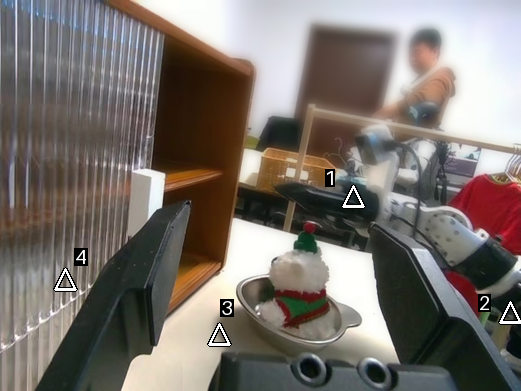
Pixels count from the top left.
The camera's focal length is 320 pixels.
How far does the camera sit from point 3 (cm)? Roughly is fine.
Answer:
40 cm
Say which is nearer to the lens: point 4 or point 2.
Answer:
Point 4
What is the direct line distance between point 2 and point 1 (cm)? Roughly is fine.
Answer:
22 cm
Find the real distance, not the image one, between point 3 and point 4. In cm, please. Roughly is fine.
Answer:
22 cm
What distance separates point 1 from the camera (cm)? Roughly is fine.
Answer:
38 cm
